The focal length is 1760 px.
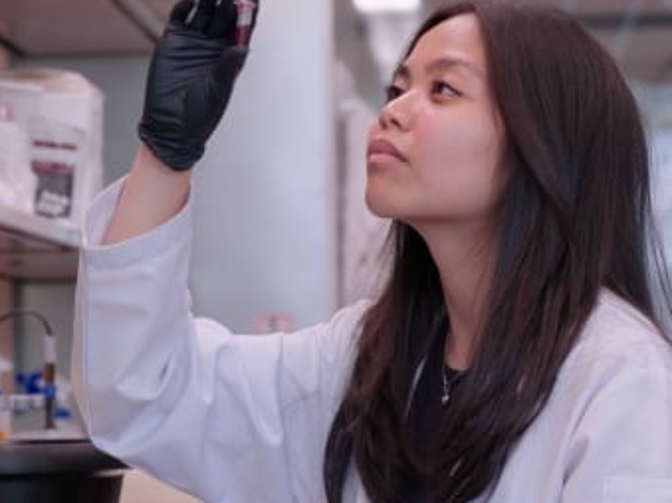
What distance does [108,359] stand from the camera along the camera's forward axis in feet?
6.04

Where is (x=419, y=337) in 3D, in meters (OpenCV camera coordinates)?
(0.09, 0.10, 2.00)

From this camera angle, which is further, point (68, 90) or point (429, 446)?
point (68, 90)

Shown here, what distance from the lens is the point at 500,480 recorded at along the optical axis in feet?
5.59

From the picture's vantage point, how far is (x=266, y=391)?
1.98 m

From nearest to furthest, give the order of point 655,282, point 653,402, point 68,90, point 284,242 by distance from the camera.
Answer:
point 653,402 → point 655,282 → point 68,90 → point 284,242

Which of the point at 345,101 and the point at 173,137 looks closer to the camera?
the point at 173,137

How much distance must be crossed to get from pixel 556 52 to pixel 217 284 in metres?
1.95

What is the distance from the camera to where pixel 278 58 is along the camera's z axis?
3737 mm

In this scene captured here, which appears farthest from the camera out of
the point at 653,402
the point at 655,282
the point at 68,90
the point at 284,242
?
the point at 284,242

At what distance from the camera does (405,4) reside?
7998 mm

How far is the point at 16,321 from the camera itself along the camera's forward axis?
12.0 feet

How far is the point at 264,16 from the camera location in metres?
3.76

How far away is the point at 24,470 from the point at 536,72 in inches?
26.9

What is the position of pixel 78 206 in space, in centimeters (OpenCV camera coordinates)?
(-41, -7, 277)

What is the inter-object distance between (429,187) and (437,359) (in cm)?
25

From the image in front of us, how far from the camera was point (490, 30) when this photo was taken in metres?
1.87

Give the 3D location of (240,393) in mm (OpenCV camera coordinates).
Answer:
(-107, 159, 1962)

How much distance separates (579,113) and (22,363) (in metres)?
2.03

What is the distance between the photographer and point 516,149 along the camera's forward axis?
183 centimetres

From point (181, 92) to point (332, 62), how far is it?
2067 millimetres

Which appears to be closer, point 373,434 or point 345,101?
point 373,434

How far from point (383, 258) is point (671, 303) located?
403 mm
